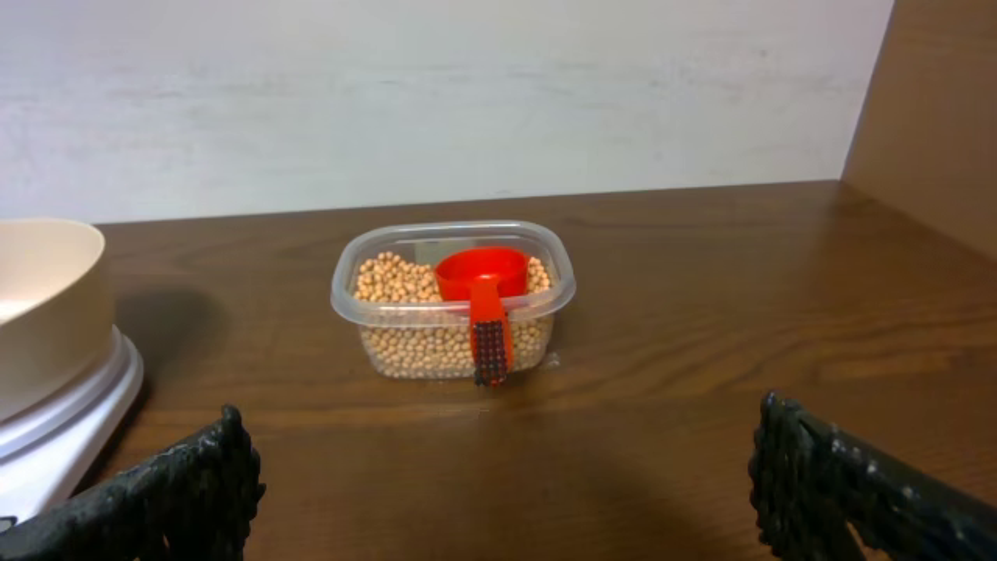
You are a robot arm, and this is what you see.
1. depth of the bowl at (x=56, y=304)
Roughly is fine. Use a full sentence.
The bowl at (x=56, y=304) lies at roughly 262 millimetres from the camera.
2. depth of the scale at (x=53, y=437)
Roughly is fine. Tell me briefly.
The scale lies at roughly 279 millimetres from the camera.
3. Gripper needs to go left or right to reach the scale? Use a full sentence.
Relative to the end effector, the scale falls on the left.
4. Which way is the bowl at (x=56, y=304) from the gripper, left or right? Use a full sentence.
Aligning the TCP with the bowl at (x=56, y=304) requires a shift to the left.
